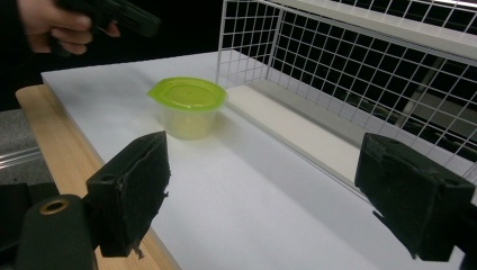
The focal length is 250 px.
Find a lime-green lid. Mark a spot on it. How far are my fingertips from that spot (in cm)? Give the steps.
Where the fingertips would meet: at (257, 153), depth ≈ 11.2 cm
Lime-green lid: at (185, 92), depth ≈ 35.5 cm
Ahead = object depth - fingertip depth = 35.5 - 11.2 = 24.3 cm
Right of the fingertips ≈ -8.5 cm
Down from the fingertips ≈ -7.1 cm
Distance = sqrt(ahead^2 + right^2 + down^2) = sqrt(24.3^2 + (-8.5)^2 + (-7.1)^2) = 26.7 cm
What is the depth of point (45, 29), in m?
0.308
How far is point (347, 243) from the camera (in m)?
0.261
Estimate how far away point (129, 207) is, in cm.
6.9
